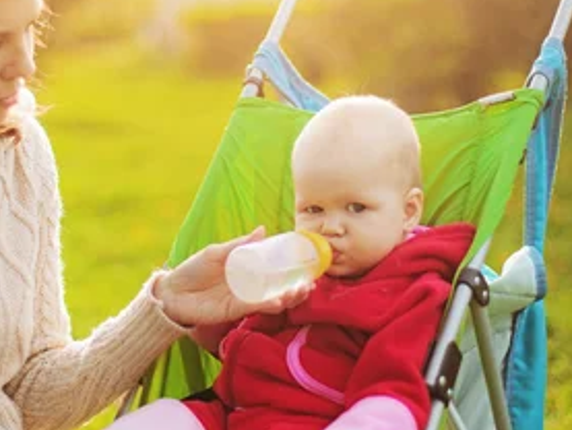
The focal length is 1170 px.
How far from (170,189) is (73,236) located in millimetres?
1742

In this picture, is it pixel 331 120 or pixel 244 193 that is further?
pixel 244 193

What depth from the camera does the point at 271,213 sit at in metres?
2.83

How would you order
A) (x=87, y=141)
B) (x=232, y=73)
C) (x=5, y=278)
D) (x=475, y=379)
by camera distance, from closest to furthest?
(x=5, y=278)
(x=475, y=379)
(x=87, y=141)
(x=232, y=73)

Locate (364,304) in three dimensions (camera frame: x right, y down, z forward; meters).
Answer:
(0.15, 0.17, 2.24)

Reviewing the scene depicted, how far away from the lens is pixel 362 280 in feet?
7.67

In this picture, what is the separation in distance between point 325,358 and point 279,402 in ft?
0.40

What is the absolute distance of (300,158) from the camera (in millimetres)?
2386

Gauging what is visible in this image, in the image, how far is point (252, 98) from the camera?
2.88m

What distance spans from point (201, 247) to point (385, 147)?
55 centimetres

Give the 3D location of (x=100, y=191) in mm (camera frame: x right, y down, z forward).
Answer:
(-1415, -180, 8841)

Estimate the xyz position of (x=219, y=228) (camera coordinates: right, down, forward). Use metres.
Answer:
(-0.15, 0.03, 2.73)

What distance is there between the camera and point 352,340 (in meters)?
2.28

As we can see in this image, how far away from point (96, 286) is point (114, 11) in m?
19.6

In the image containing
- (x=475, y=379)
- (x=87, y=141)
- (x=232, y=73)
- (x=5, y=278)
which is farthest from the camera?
(x=232, y=73)

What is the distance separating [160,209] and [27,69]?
6.06 meters

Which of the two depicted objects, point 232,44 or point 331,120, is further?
point 232,44

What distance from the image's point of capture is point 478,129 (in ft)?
8.83

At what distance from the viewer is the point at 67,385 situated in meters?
2.26

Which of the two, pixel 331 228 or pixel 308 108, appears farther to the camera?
pixel 308 108

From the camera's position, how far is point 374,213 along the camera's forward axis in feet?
7.66

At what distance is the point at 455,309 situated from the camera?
7.08 ft

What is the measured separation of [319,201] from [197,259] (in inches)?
10.7
